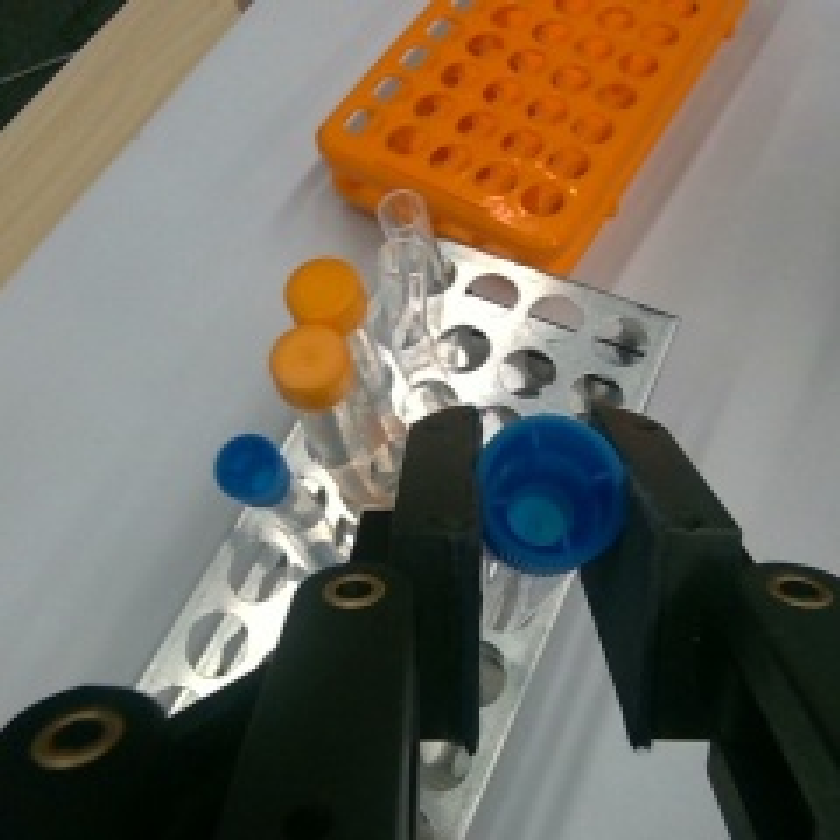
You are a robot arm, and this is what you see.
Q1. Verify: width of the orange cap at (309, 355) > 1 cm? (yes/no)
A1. yes

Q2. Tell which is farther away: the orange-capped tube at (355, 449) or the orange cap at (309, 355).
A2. the orange-capped tube

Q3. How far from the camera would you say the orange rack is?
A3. ~33.2 cm

